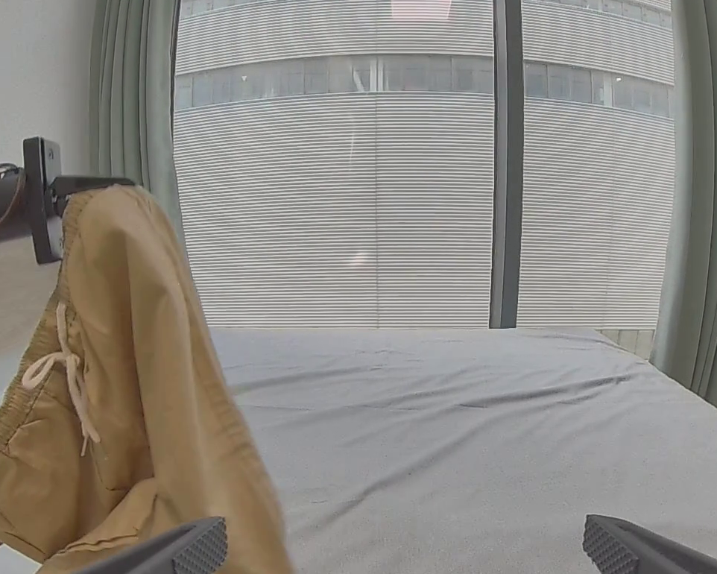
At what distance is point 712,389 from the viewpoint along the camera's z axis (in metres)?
1.221

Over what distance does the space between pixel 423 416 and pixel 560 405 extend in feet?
1.042

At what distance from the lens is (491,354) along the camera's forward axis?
1131 millimetres

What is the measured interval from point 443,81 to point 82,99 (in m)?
1.496

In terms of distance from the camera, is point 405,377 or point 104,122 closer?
point 405,377

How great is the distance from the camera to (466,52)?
143.9 cm

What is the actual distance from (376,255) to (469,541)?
4.120 ft

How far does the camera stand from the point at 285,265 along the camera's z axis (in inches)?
63.44

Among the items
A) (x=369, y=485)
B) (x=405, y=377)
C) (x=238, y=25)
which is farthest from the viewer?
(x=238, y=25)

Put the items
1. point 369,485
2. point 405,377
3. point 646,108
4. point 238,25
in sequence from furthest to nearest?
point 238,25, point 646,108, point 405,377, point 369,485

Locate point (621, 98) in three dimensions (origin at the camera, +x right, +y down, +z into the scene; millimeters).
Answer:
(1048, -807, 1295)

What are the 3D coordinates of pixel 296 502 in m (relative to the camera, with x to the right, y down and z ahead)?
(-0.097, 0.309, 0.511)

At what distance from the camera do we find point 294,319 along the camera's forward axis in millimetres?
1638

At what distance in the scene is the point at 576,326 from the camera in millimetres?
1422

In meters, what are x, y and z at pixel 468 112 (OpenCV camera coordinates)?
(0.431, -0.715, 1.474)

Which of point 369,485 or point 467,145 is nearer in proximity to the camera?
point 369,485

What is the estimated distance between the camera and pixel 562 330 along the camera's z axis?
4.436 ft

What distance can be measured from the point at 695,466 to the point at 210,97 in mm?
1959

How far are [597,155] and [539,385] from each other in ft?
3.392

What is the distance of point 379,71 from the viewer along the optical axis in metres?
1.482

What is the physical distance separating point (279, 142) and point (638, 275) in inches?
62.36

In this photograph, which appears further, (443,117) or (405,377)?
(443,117)

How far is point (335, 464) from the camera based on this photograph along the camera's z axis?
0.605m
